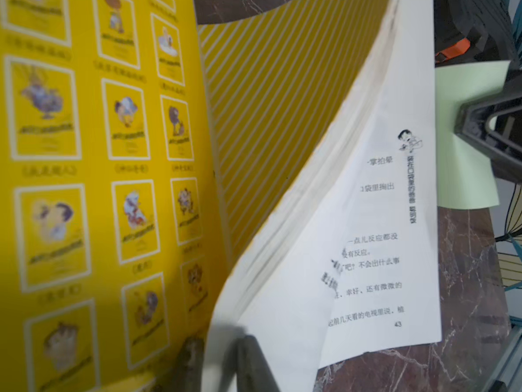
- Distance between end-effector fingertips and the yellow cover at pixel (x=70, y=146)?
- 7.2 centimeters
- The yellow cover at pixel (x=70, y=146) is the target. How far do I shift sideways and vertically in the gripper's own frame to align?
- left 3.6 centimeters, up 6.2 centimeters
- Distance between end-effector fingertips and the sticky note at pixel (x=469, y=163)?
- 17.1 centimeters
